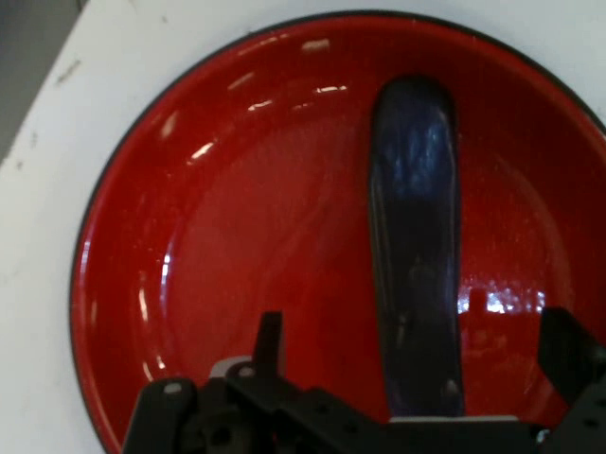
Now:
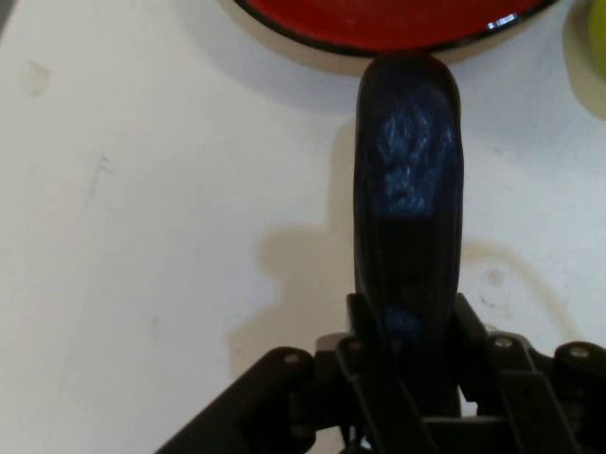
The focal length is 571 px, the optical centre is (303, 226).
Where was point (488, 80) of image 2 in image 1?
out of view
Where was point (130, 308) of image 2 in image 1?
out of view
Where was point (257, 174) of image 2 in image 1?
out of view
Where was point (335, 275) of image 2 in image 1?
out of view
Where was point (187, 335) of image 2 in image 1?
out of view
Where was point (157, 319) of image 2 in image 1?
out of view
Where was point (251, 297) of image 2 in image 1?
out of view
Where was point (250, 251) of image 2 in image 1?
out of view
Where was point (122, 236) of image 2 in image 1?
out of view
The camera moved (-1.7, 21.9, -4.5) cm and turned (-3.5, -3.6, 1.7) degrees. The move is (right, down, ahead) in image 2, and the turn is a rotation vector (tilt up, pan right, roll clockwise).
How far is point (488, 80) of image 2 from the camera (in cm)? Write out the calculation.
Same point in image 1: out of view, so can't triangulate
Depth by eye ≈ 29.9 cm
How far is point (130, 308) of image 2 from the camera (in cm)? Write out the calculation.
Same point in image 1: out of view, so can't triangulate
Depth by eye ≈ 34.5 cm
